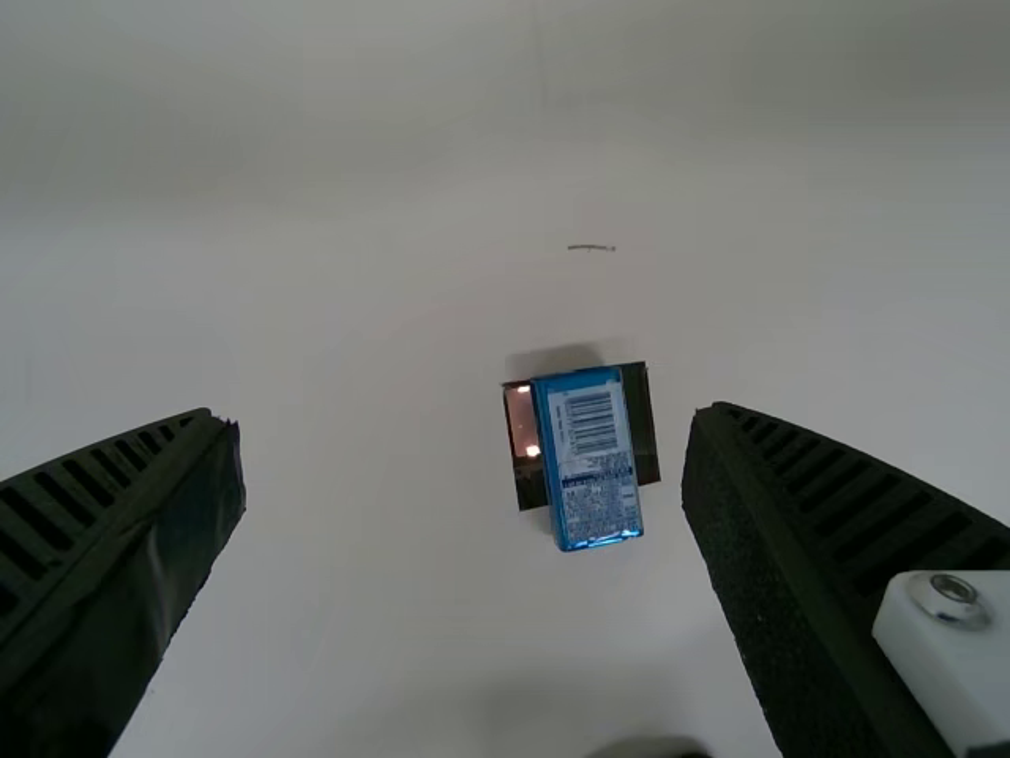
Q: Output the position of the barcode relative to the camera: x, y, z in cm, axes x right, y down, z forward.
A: (3.7, 1.8, 26.8)
